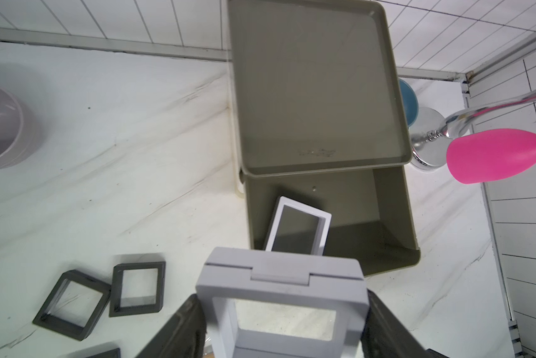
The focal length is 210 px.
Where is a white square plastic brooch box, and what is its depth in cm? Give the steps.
Position in the image: (313, 281)
Opposite edges: (202, 307), (368, 307)
Size in pixels = 368 - 202 = 166 px
Physical size ≈ 6.3 cm
Depth = focal length · physical size / size in pixels = 210 · 6.3 / 166 = 8.0 cm
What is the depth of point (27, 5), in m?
0.340
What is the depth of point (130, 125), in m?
0.371
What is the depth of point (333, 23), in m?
0.245
